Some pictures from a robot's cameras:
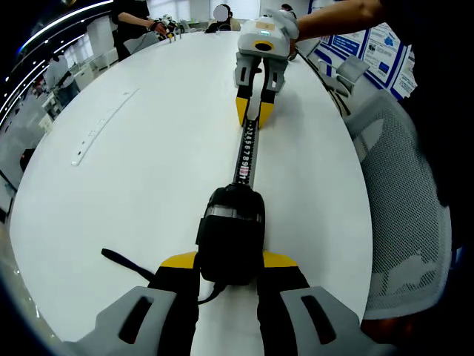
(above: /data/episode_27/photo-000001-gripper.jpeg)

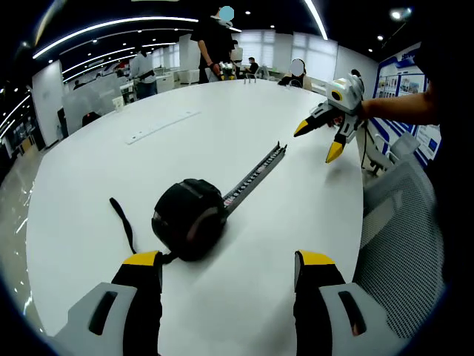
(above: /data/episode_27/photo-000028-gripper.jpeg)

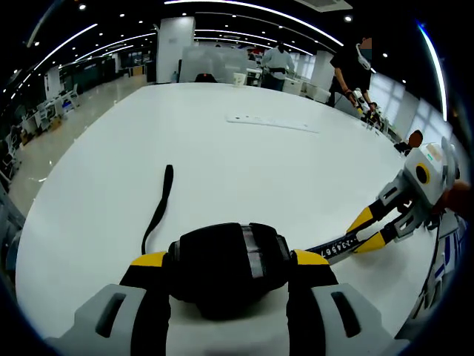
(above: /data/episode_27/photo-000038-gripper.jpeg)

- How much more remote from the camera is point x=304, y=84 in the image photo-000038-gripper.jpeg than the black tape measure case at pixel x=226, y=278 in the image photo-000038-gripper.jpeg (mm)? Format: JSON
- {"estimate_mm": 4272}
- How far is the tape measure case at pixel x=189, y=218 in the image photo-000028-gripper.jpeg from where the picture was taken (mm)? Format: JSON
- {"estimate_mm": 134}
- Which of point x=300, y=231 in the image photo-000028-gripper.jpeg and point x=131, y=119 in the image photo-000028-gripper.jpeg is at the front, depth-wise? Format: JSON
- {"estimate": "point x=300, y=231 in the image photo-000028-gripper.jpeg"}
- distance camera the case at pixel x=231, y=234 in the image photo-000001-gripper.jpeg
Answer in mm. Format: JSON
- {"estimate_mm": 91}
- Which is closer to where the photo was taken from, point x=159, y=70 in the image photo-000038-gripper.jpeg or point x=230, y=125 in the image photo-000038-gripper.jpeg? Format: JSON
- {"estimate": "point x=230, y=125 in the image photo-000038-gripper.jpeg"}
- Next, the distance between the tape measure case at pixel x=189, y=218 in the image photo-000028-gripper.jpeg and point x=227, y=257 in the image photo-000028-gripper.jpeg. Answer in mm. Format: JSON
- {"estimate_mm": 88}
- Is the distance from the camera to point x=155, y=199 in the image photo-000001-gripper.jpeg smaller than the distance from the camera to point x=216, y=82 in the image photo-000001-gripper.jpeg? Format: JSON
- {"estimate": true}
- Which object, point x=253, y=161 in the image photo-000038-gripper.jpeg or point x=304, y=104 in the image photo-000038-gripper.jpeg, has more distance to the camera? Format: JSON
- {"estimate": "point x=304, y=104 in the image photo-000038-gripper.jpeg"}
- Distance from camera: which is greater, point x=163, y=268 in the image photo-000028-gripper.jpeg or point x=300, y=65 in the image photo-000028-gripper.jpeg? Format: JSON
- {"estimate": "point x=300, y=65 in the image photo-000028-gripper.jpeg"}
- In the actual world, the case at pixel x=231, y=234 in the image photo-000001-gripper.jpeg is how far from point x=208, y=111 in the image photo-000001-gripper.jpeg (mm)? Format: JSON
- {"estimate_mm": 266}
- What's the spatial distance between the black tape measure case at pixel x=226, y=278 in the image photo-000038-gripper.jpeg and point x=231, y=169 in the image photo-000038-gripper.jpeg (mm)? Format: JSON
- {"estimate_mm": 197}
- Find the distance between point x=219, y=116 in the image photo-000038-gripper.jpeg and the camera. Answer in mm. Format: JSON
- {"estimate_mm": 413}
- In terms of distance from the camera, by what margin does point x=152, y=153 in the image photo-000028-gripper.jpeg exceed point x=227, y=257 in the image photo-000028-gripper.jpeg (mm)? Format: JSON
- {"estimate_mm": 162}
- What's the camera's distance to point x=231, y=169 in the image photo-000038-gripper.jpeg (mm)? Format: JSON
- {"estimate_mm": 254}
